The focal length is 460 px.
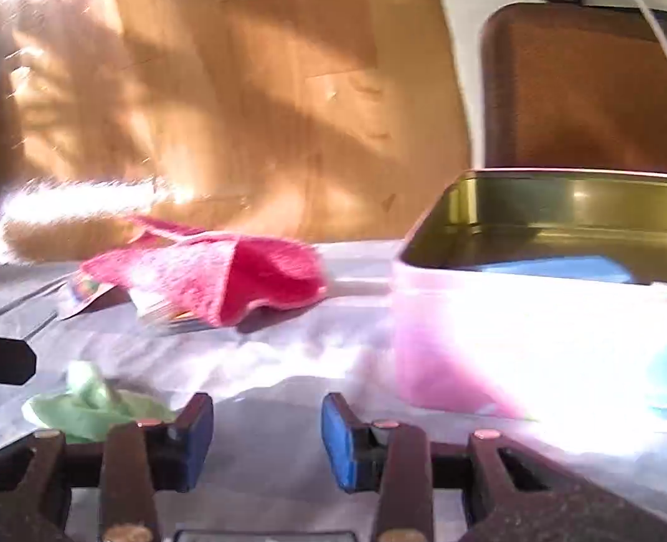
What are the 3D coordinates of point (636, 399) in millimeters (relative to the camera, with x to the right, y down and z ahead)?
(141, 55, 173)

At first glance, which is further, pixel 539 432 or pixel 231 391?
pixel 231 391

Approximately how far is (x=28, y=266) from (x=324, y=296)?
0.493 meters

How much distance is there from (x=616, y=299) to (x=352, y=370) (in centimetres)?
14.9

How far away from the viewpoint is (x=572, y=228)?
0.446 metres

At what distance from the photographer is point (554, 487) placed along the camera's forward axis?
68 millimetres

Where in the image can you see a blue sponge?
(562,268)

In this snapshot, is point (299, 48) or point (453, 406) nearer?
point (453, 406)

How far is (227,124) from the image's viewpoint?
57.0 centimetres

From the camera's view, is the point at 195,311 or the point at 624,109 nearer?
the point at 195,311

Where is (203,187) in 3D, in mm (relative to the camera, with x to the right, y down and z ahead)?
(-174, -115, 604)

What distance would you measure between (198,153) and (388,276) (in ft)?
1.107

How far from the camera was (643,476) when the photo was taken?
15.3 centimetres

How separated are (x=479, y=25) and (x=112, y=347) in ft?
1.660

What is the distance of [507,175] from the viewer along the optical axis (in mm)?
451

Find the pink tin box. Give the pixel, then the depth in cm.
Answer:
[580, 343], 17.8 cm

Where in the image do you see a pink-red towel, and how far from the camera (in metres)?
[213,274], 0.321 metres

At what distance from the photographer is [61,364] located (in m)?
0.294

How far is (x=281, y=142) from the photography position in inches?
22.33

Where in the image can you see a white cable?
(661, 32)

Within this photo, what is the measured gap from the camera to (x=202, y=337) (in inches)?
12.49
